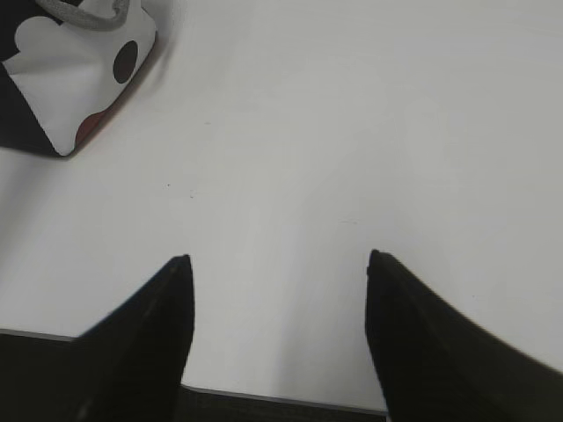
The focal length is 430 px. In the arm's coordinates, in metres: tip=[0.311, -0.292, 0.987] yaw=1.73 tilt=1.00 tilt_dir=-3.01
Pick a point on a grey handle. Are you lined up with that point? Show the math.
Grey handle: pixel (86, 18)
Spot straight below the gripper: (260, 401)
Offset right in the picture ≈ -0.154 m
Offset up in the picture ≈ 0.290 m
Picture right, in the arm's axes = (cos(yaw), sin(yaw)) = (cos(1.73), sin(1.73)) = (-0.159, 0.987)
Picture up, in the arm's axes = (-sin(yaw), cos(yaw)) = (-0.987, -0.159)
Move = offset right × picture right + offset up × picture up = -0.154 × (-0.159, 0.987) + 0.290 × (-0.987, -0.159) = (-0.262, -0.198) m
Goal = tip + move = (0.311, -0.292) + (-0.262, -0.198) = (0.049, -0.490) m
Length of the move = √((-0.262)² + (-0.198)²) = 0.328 m
Lined up (within 0.02 m)? 0.328 ≥ 0.02, so no
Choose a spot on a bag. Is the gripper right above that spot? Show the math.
Bag: pixel (71, 53)
Spot straight below the gripper: (260, 401)
Offset right in the picture ≈ -0.177 m
Offset up in the picture ≈ 0.285 m
Picture right, in the arm's axes = (cos(yaw), sin(yaw)) = (cos(1.73), sin(1.73)) = (-0.159, 0.987)
Picture up, in the arm's axes = (-sin(yaw), cos(yaw)) = (-0.987, -0.159)
Move = offset right × picture right + offset up × picture up = -0.177 × (-0.159, 0.987) + 0.285 × (-0.987, -0.159) = (-0.253, -0.220) m
Goal = tip + move = (0.311, -0.292) + (-0.253, -0.220) = (0.058, -0.512) m
Length of the move = √((-0.253)² + (-0.220)²) = 0.335 m
Lined up (within 0.02 m)? 0.335 ≥ 0.02, so no
